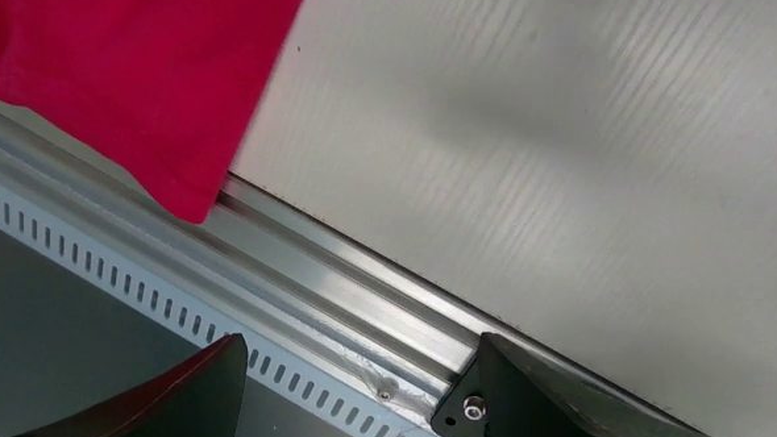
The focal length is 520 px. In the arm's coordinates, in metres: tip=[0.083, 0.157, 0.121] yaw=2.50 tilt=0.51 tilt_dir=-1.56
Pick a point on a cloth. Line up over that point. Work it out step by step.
Cloth: at (145, 59)
Where the gripper would land: (442, 211)
Gap right in the picture ~ -0.149 m
Gap up in the picture ~ 0.067 m
Picture right, in the arm's axes = (cos(yaw), sin(yaw)) = (cos(2.50), sin(2.50)) = (-0.801, 0.598)
Picture up, in the arm's axes = (-sin(yaw), cos(yaw)) = (-0.598, -0.801)
Move = gap right * picture right + gap up * picture up = -0.149 * (-0.801, 0.598) + 0.067 * (-0.598, -0.801) = (0.079, -0.143) m
Goal = tip + move = (0.083, 0.157) + (0.079, -0.143) = (0.162, 0.014) m
Distance to move = sqrt(0.079**2 + (-0.143)**2) = 0.163 m
Lined up before the move (within 0.02 m)? 0.163 >= 0.02, so no
